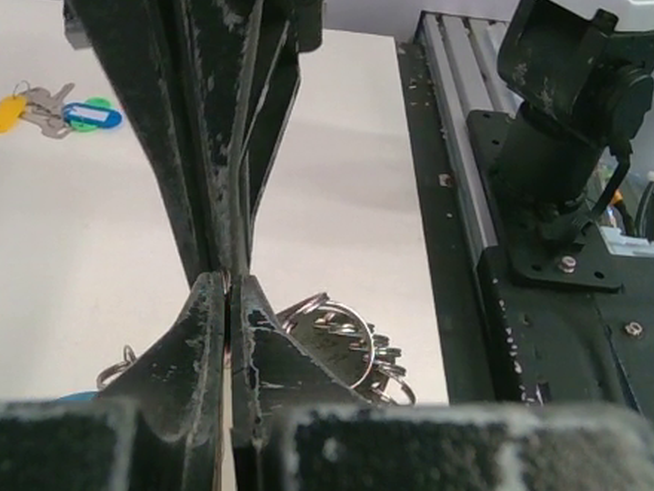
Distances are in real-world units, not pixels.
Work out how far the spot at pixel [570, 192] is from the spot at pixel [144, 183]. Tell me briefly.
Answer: ~29.5 cm
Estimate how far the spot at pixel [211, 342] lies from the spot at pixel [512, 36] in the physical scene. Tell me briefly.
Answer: Estimated: 38.2 cm.
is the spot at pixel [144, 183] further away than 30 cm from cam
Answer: yes
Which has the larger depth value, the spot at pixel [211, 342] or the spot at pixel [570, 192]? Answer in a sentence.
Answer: That's the spot at pixel [570, 192].
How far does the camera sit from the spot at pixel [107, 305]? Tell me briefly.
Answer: 36.5 cm.
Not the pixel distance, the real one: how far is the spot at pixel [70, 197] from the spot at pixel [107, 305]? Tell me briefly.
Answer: About 10.5 cm.
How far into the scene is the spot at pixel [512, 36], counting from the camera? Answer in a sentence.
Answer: That's 42.5 cm.
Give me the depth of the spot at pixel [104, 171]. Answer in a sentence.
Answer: It's roughly 45.1 cm from the lens.
